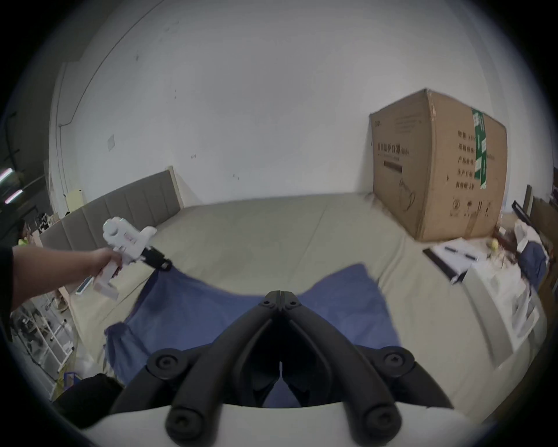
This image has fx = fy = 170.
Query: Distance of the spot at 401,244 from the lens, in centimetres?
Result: 44.6 cm
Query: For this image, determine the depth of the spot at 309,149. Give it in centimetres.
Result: 93.9 cm
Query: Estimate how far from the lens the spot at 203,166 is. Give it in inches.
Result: 44.2 in
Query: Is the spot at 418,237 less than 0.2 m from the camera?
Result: no
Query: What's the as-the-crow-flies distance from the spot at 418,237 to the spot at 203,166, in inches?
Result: 53.1 in
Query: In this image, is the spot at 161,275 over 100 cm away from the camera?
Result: no
